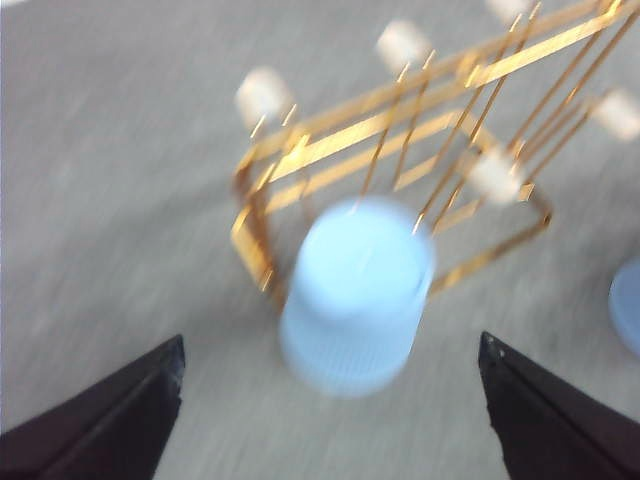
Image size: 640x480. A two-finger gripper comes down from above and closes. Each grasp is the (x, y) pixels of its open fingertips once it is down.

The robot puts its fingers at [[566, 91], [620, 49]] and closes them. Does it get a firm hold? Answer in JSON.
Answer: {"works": true}

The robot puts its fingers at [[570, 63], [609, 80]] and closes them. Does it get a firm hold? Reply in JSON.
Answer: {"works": true}

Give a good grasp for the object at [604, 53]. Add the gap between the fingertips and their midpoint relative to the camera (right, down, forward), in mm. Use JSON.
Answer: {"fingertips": [[581, 61], [605, 75]], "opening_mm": 27, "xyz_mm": [252, -166, 442]}

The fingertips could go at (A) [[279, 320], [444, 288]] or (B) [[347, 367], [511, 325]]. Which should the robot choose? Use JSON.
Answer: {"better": "A", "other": "slips"}

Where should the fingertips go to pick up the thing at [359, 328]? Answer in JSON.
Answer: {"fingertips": [[275, 275], [436, 324]]}

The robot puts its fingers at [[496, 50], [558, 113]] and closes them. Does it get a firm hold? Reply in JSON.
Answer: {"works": false, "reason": "off_balance"}

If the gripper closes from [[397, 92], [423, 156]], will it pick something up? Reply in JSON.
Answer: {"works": true}

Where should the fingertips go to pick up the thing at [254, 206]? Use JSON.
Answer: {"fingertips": [[351, 128], [402, 178]]}

